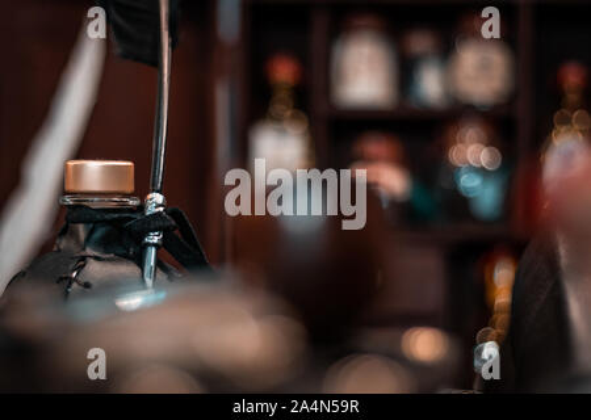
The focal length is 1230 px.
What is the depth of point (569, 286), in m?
0.519
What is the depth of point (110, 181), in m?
0.556
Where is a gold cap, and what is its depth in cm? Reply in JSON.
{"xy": [99, 176], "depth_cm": 55.2}
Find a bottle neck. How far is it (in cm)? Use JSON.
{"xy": [100, 201], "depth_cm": 56.5}
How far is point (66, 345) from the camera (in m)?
0.454
